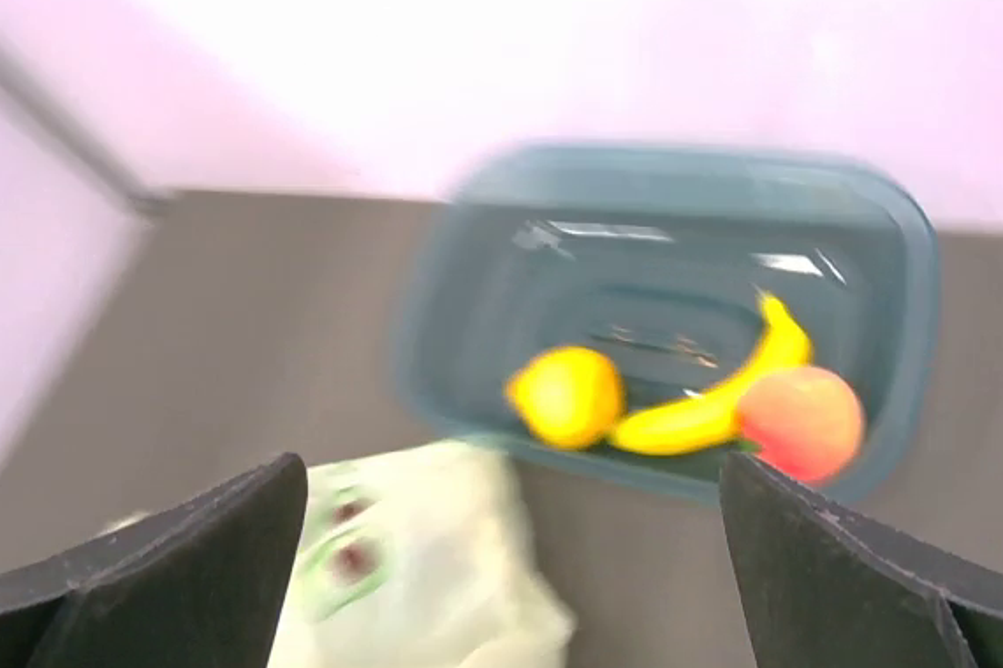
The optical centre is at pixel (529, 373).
Provide the 3D position vector of the banana in the camera's frame, axes x right, y down, z forward, in inches.
4.5, 1.3, 19.0
